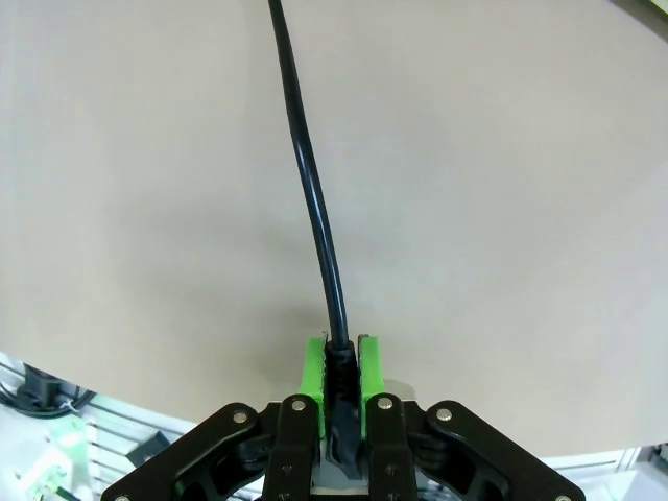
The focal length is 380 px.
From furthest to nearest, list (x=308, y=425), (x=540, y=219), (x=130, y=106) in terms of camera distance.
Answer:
(x=540, y=219)
(x=130, y=106)
(x=308, y=425)

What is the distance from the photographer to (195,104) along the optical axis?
0.208m

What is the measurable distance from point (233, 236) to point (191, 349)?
7.5 centimetres

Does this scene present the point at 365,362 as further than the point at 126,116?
No

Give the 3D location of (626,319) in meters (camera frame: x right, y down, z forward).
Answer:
(0.238, 0.050, 0.239)

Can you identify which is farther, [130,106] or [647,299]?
[647,299]

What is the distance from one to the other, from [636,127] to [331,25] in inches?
10.15

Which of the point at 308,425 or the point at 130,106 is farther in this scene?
the point at 130,106

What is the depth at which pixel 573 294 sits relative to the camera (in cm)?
23.3

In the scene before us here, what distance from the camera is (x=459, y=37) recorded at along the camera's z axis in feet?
0.704

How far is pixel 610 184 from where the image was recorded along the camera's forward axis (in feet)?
0.755

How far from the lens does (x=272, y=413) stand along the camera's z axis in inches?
4.04

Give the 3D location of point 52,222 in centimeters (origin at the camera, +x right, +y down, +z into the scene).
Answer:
(-19.2, -2.4, 20.5)

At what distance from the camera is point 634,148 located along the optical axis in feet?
0.754

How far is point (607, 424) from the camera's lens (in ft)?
0.806

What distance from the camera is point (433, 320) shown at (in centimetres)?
22.7

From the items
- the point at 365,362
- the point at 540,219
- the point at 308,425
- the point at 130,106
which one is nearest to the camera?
the point at 308,425

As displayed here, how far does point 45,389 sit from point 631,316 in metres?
0.589

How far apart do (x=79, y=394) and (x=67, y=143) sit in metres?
0.287

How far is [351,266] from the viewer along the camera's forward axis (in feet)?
0.726

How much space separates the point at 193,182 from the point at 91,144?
3.22 inches

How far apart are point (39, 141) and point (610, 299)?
441mm

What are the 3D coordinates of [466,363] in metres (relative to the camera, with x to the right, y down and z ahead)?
(0.086, 0.069, 0.231)
